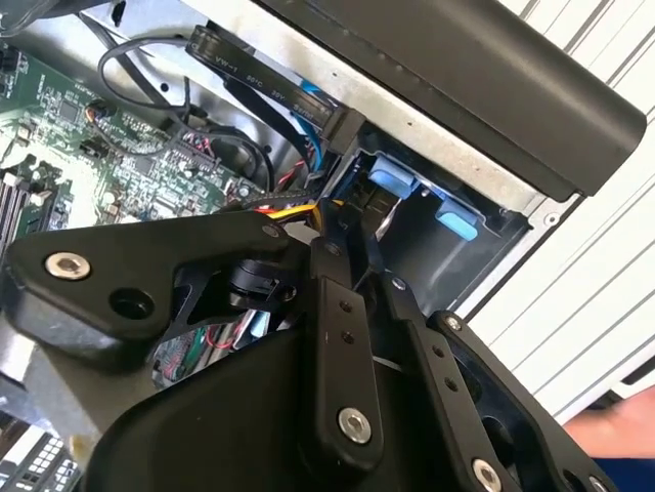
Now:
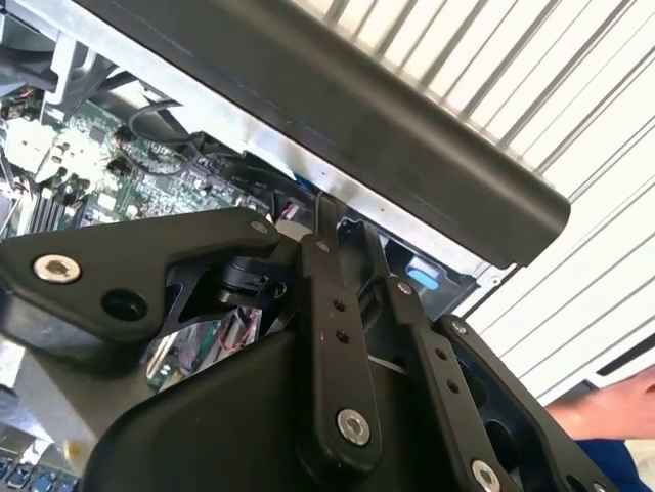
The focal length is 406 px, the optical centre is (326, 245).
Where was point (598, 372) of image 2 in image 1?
[622, 381]
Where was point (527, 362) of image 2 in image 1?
[553, 365]
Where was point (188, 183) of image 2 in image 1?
[172, 166]
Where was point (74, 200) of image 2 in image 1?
[42, 188]
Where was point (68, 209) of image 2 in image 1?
[34, 197]
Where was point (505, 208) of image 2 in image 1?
[565, 117]
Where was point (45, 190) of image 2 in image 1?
[8, 176]
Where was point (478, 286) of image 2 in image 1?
[530, 228]
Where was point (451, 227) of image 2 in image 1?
[498, 145]
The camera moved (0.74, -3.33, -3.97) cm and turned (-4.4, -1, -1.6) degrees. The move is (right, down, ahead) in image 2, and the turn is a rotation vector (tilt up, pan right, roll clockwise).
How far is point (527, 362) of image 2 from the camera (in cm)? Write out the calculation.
Same point in image 1: (553, 365)
Lens distortion: small
With the camera's turn undone = (553, 365) rotated by (4.4, 1, 1.6) degrees = (555, 339)
Parallax in x = 555 - 527 = 28 px
Pixels from centre = 555 - 326 = 229 px
Depth = (focal length × move right - pixels from centre × move ahead) / parallax = (406 × 0.74 - 229 × (-3.97)) / 28 = (300.44 - (-909.13)) / 28 = 1209.57 / 28 = 43.2 cm
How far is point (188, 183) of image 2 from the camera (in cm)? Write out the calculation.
Same point in image 1: (172, 166)
Lens distortion: small
With the camera's turn undone = (172, 166) rotated by (4.4, 1, 1.6) degrees = (180, 129)
Parallax in y = 129 - 183 = -54 px
Pixels from centre = 129 - 245 = -116 px
Depth = (focal length × move down - pixels from centre × move ahead) / parallax = (406 × (-3.33) - (-116) × (-3.97)) / (-54) = (-1351.98 - 460.52) / (-54) = -1812.5 / (-54) = 33.6 cm
